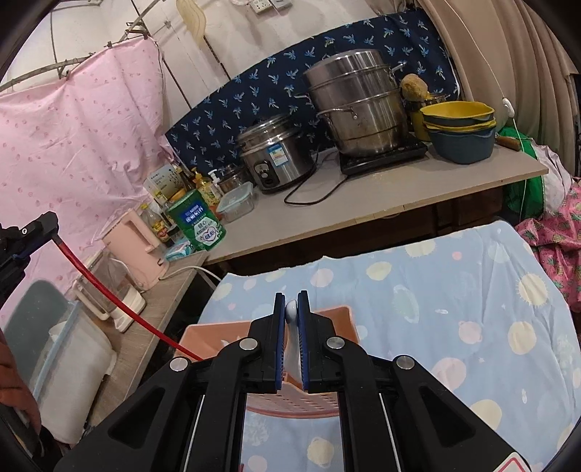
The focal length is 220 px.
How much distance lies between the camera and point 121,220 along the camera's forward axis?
1.796ft

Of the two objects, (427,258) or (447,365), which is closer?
(447,365)

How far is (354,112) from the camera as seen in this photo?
52.0 cm

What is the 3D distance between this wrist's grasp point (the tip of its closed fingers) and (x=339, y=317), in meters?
0.069

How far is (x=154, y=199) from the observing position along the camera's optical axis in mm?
957

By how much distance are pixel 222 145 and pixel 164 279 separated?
745mm

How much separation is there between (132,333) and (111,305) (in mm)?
173

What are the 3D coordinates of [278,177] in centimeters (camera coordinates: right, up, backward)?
(-4.9, 23.6, -77.4)

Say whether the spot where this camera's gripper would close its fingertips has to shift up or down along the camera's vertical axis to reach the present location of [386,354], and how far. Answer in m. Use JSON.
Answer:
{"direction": "down", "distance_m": 0.107}

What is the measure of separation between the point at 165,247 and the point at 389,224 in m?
0.883

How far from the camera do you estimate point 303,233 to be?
1.757 feet

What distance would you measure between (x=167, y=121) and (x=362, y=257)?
126.9 centimetres

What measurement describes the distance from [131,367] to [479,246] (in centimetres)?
75.5

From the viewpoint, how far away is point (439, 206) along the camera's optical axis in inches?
21.69

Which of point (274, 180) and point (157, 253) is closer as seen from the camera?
point (157, 253)

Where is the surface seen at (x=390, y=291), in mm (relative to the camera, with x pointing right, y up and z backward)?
(155, -74, -326)

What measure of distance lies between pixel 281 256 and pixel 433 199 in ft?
1.486

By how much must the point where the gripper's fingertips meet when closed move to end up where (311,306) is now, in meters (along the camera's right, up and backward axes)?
(0.032, -0.069, -0.242)

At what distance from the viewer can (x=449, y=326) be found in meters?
0.233

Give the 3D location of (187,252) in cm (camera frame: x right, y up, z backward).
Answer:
(-35.4, -2.7, -70.6)

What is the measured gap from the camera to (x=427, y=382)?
0.049 metres

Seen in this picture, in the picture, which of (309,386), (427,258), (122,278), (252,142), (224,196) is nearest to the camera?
(309,386)

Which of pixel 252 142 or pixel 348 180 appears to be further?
pixel 252 142

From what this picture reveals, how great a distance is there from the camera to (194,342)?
22.5 centimetres

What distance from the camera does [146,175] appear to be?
3.067 ft

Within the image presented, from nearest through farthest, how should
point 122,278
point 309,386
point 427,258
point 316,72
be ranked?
point 309,386, point 427,258, point 316,72, point 122,278

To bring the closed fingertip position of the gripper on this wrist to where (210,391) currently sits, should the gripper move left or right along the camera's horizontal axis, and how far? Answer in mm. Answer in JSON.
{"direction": "left", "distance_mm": 23}
